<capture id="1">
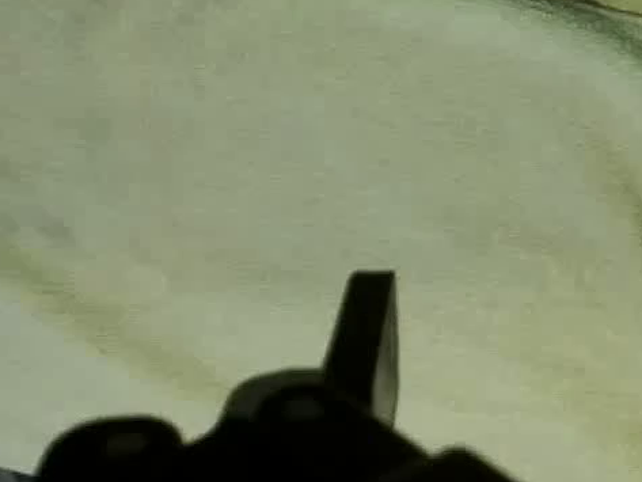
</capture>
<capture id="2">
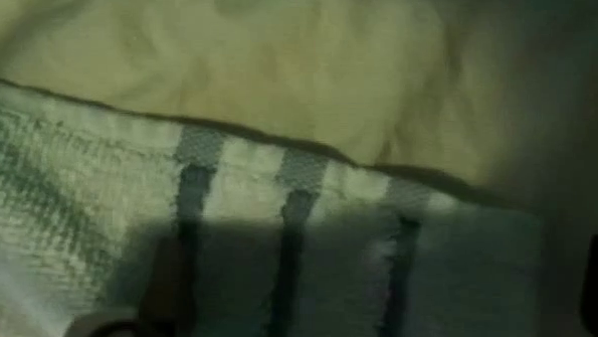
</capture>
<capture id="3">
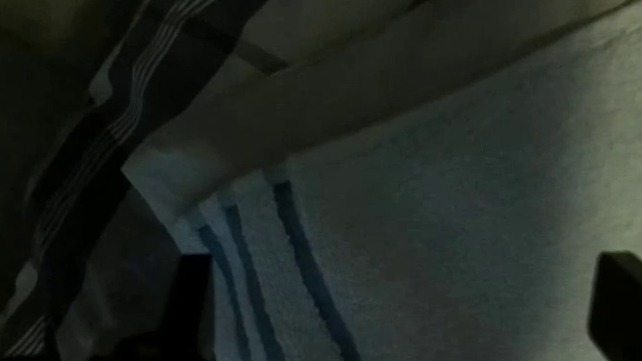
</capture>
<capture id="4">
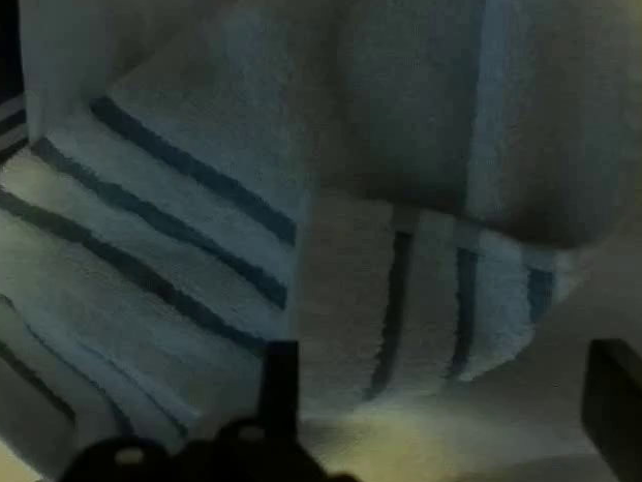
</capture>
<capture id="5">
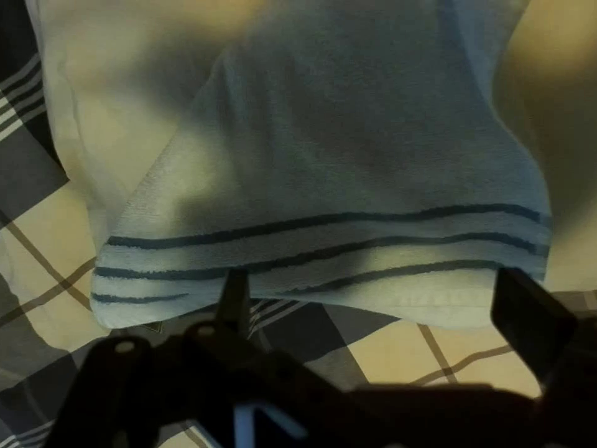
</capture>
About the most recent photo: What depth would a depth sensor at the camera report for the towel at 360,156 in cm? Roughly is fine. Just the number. 29
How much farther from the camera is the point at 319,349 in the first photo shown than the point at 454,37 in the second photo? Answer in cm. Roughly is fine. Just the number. 39
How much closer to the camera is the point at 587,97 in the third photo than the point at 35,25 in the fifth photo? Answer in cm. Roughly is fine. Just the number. 10
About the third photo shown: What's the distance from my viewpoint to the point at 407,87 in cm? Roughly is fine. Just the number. 26
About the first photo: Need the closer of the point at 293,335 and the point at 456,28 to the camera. point at 456,28
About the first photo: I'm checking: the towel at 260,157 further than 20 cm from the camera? Yes
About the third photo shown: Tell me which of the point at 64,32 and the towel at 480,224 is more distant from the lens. point at 64,32
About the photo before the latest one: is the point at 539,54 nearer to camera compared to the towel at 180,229 Yes
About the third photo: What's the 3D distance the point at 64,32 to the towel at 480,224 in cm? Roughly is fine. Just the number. 84
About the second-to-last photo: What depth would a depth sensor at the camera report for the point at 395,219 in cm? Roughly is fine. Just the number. 23
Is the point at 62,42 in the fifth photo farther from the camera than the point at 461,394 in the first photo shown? No
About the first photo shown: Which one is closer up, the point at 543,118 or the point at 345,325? point at 345,325
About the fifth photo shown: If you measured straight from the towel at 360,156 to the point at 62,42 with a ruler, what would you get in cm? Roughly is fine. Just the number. 22
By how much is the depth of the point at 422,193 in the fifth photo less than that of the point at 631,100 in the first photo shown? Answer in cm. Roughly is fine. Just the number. 17
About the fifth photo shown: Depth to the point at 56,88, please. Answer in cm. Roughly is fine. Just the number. 33
